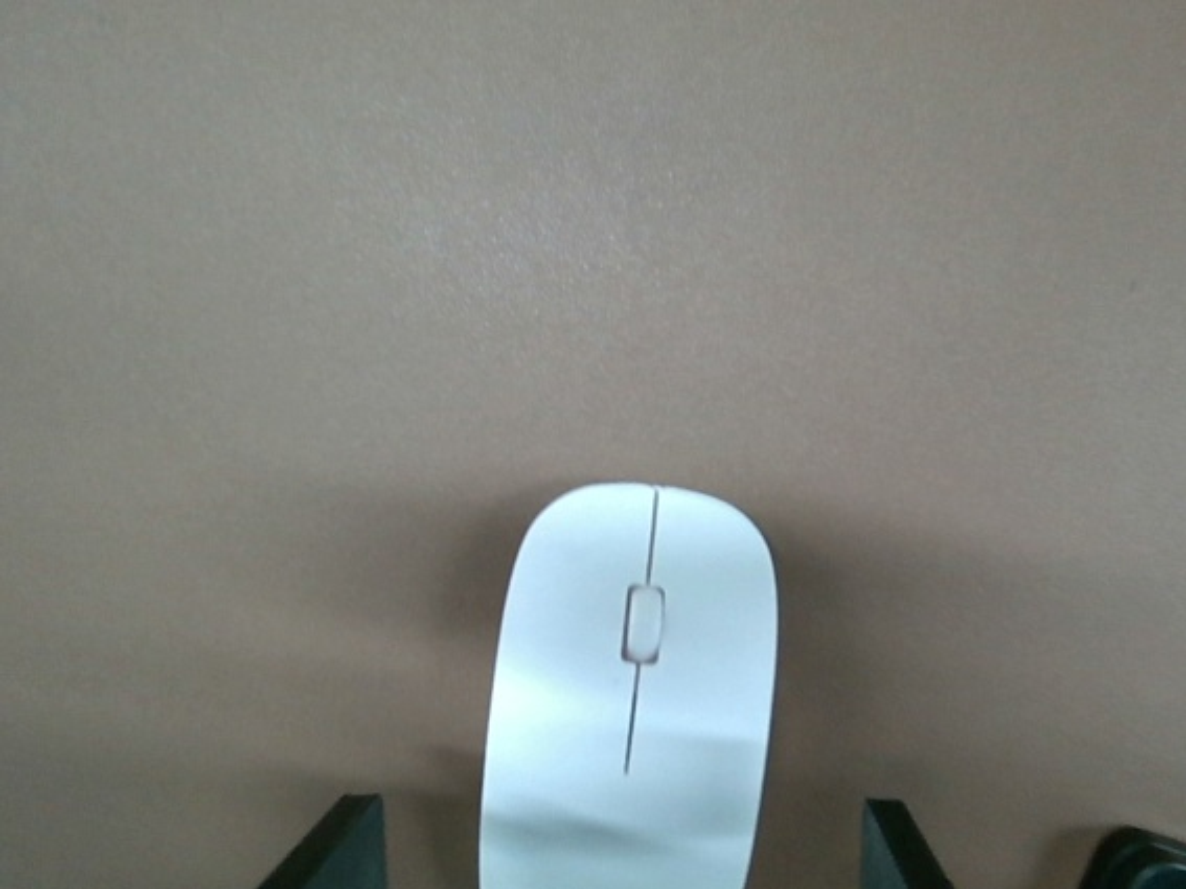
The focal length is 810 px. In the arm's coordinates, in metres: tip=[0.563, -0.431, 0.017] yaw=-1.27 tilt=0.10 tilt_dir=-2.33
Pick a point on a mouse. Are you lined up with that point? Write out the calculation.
Mouse: pixel (634, 674)
Where the gripper would land: (625, 807)
Offset right in the image ≈ 0.003 m
Offset up in the image ≈ 0.027 m
Image right, in the arm's axes = (cos(yaw), sin(yaw)) = (cos(-1.27), sin(-1.27)) = (0.296, -0.955)
Image up, in the arm's axes = (-sin(yaw), cos(yaw)) = (0.955, 0.296)
Move = offset right · image right + offset up · image up = 0.003 · (0.296, -0.955) + 0.027 · (0.955, 0.296) = (0.027, 0.005) m
New position = tip + move = (0.563, -0.431) + (0.027, 0.005) = (0.590, -0.426) m
Length of the move = √(0.027² + 0.005²) = 0.027 m
Lined up (within 0.02 m)? 0.027 ≥ 0.02, so no
